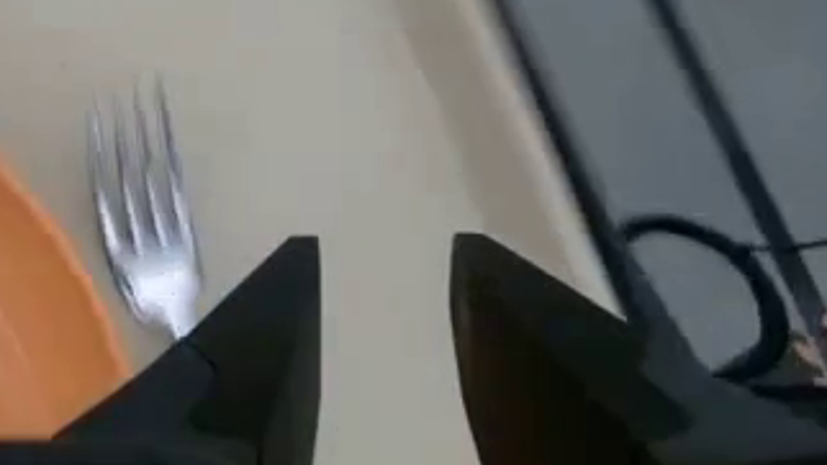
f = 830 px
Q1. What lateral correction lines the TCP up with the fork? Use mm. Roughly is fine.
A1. Left: 54 millimetres.

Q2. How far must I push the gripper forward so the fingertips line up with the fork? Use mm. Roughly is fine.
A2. 102 millimetres.

